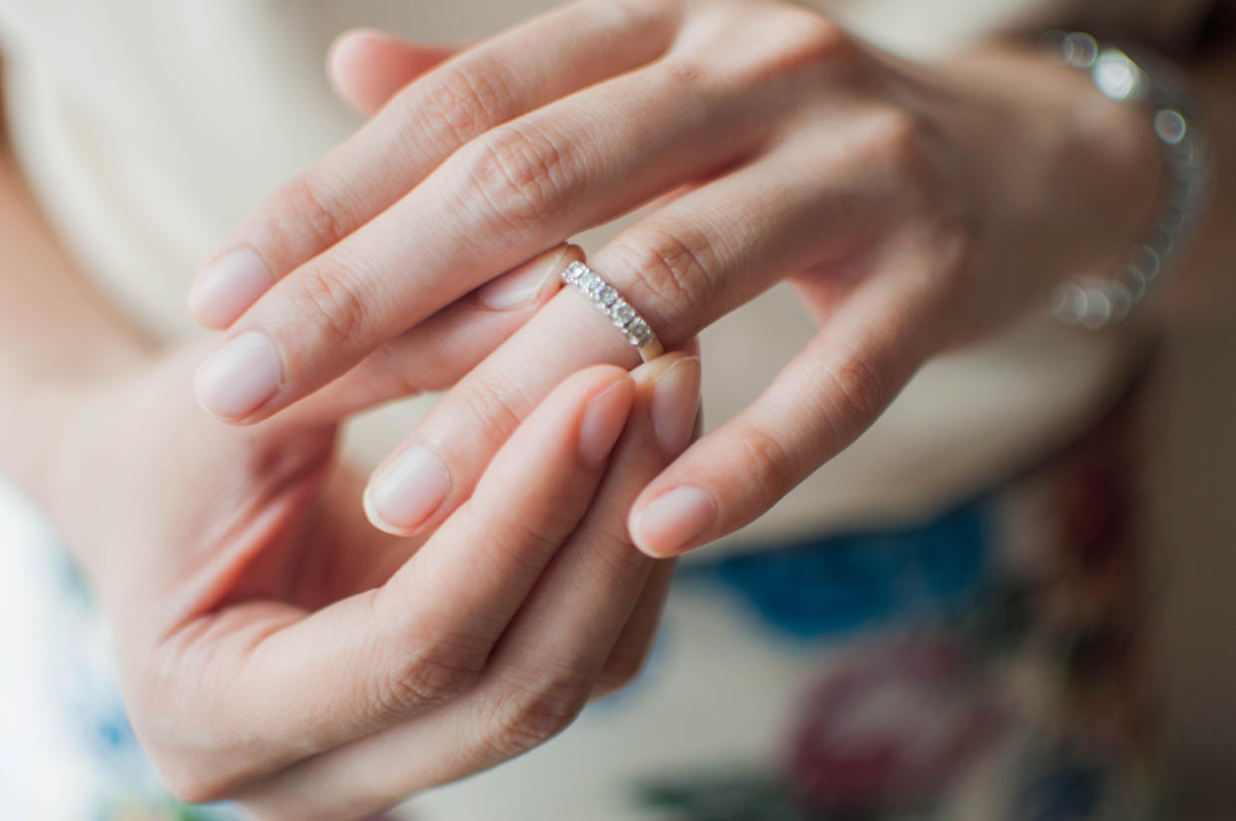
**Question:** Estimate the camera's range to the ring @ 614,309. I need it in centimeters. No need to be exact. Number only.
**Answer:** 20

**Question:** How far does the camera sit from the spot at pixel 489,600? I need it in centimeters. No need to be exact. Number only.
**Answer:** 20

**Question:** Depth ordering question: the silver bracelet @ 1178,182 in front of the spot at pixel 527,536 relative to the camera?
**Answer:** No

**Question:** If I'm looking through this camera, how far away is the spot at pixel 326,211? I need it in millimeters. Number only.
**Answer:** 212

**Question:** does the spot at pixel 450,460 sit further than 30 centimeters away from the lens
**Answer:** No

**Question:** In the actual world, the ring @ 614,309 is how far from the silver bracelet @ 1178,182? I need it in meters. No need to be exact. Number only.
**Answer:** 0.16

